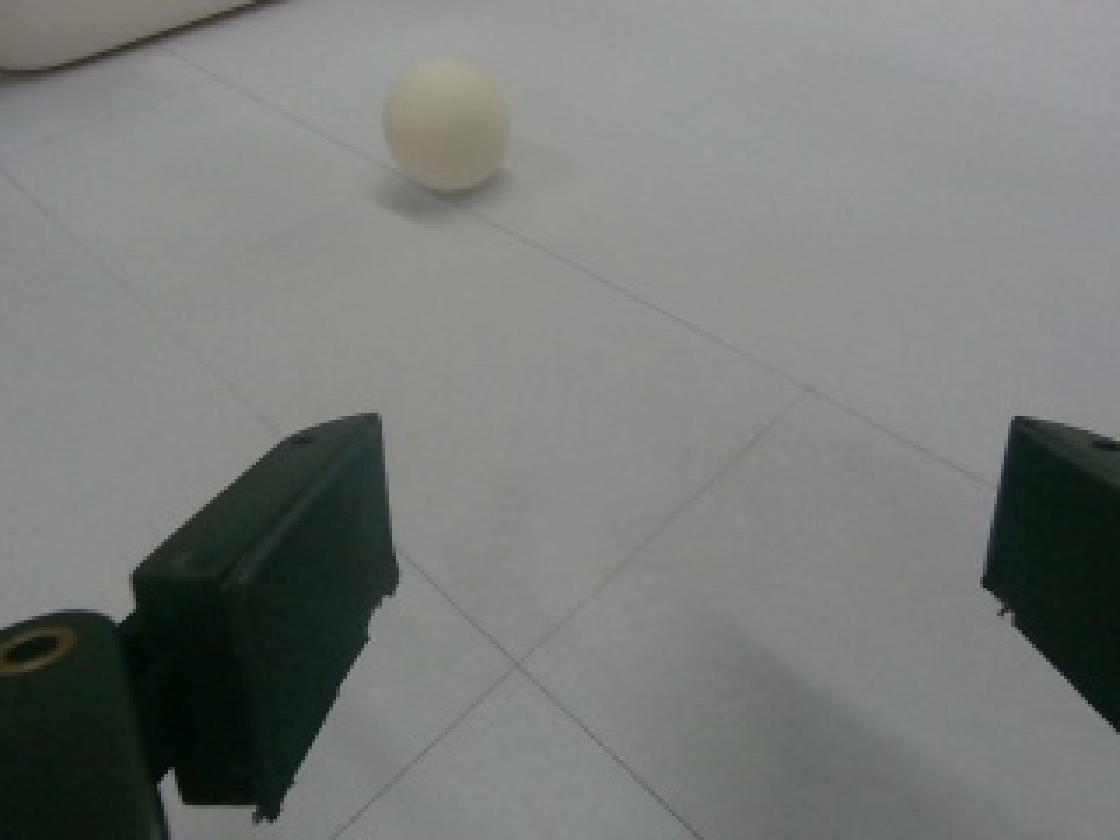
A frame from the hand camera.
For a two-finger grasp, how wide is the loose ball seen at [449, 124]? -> 38 millimetres, roughly.
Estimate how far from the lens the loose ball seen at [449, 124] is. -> The loose ball seen at [449, 124] sits about 227 millimetres away.
